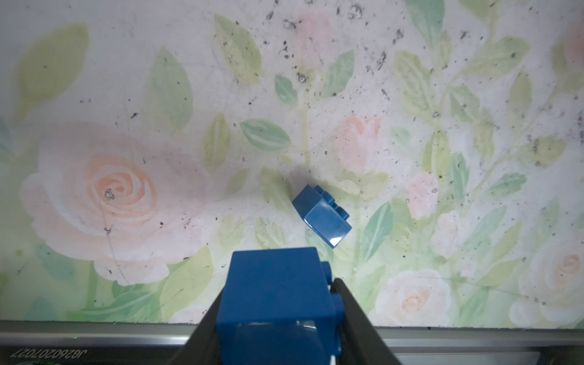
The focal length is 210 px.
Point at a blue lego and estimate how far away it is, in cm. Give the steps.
Location: (280, 317)
Edges: (220, 306), (343, 306)
Apparent span = 343 - 220 = 123 px
True span ~ 4.4 cm
Distance = focal length * true span / apparent span = 210 * 4.4 / 123 = 7.5 cm
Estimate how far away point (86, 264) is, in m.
0.15
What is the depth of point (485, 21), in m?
0.16
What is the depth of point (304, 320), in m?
0.07
